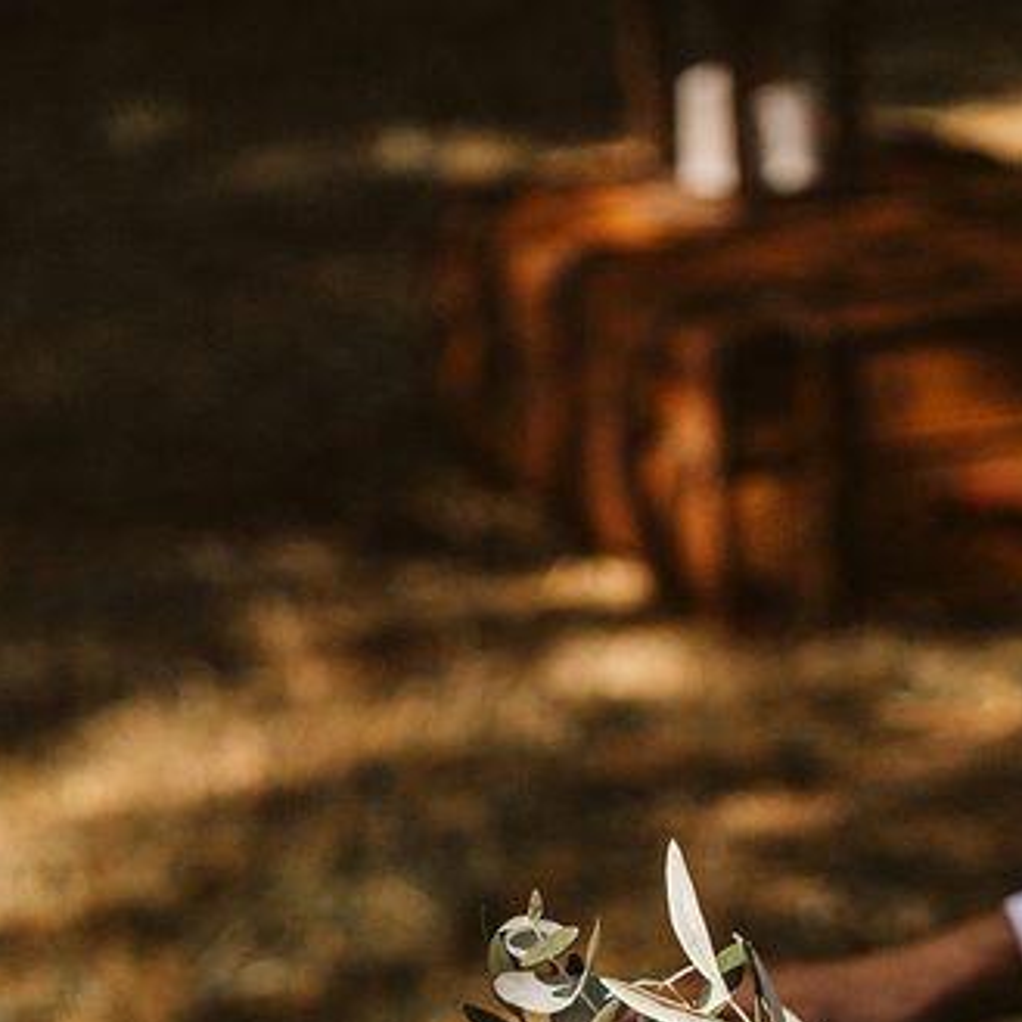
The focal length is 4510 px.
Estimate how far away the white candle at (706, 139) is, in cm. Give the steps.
Edges: (706, 62), (706, 198)
Actual size ≈ 16.0 cm
Apparent size = 198 − 62 = 136 px
Depth = focal length × actual size / apparent size = 4510 × 16.0 / 136 = 530.6 cm
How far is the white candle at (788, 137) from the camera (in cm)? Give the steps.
Edges: (784, 81), (793, 194)
Actual size ≈ 13.3 cm
Apparent size = √((793 − 784)² + (194 − 81)²) = 113 px
Depth = focal length × actual size / apparent size = 4510 × 13.3 / 113 = 530.8 cm
